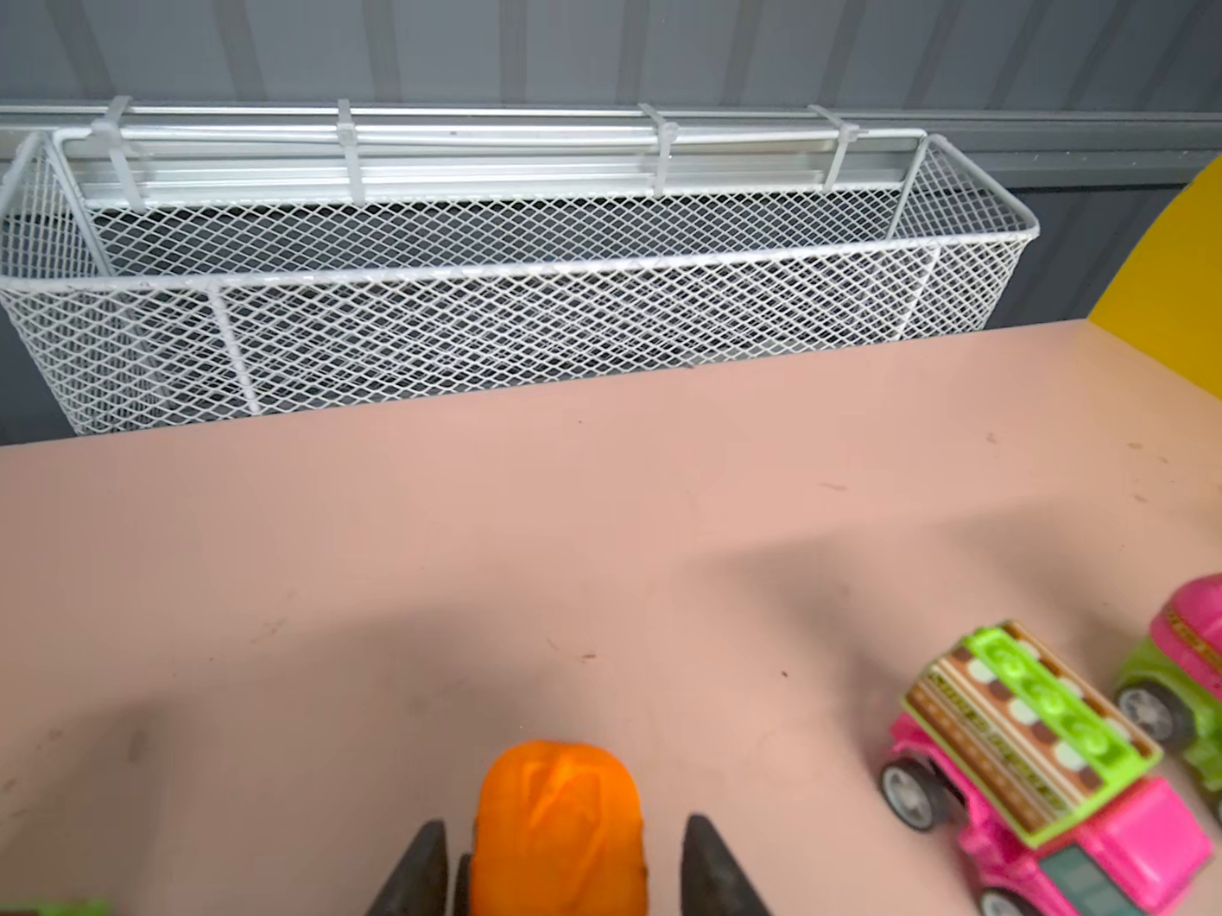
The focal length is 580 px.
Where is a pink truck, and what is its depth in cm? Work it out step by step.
Pixel: (1083, 839)
Edge pixels: (973, 861), (1127, 719)
Span in pixels = √((1127 - 973)² + (861 - 719)²) = 209 px
Real span ≈ 3.5 cm
Distance from the camera = focal length × real span / span in pixels = 580 × 3.5 / 209 = 9.7 cm
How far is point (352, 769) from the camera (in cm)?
12.2
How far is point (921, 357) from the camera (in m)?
0.24
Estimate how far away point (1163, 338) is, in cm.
25.0
